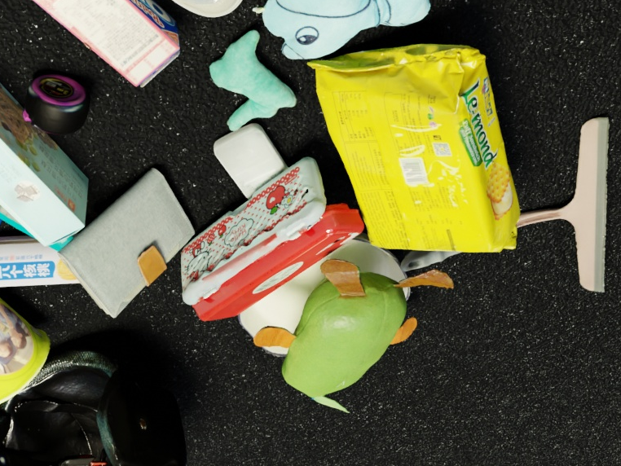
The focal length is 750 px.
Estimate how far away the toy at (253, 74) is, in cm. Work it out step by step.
Endpoints: (234, 41), (269, 118)
Real size ≈ 8.0 cm
Size in the image = √((269 - 234)² + (118 - 41)²) = 85 px
Distance from the camera = focal length × real size / size in the image = 750 × 8.0 / 85 = 70.6 cm
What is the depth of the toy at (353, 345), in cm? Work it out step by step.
Endpoints: (437, 270), (324, 405)
Real size ≈ 19.8 cm
Size in the image = √((437 - 324)² + (405 - 270)²) = 176 px
Distance from the camera = focal length × real size / size in the image = 750 × 19.8 / 176 = 84.4 cm
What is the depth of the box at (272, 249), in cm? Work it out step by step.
Endpoints: (197, 316), (356, 210)
Real size ≈ 19.9 cm
Size in the image = √((356 - 197)² + (316 - 210)²) = 191 px
Distance from the camera = focal length × real size / size in the image = 750 × 19.9 / 191 = 78.1 cm
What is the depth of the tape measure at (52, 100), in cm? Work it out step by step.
Endpoints: (24, 105), (89, 105)
Real size ≈ 5.9 cm
Size in the image = 89 - 24 = 65 px
Distance from the camera = focal length × real size / size in the image = 750 × 5.9 / 65 = 68.1 cm
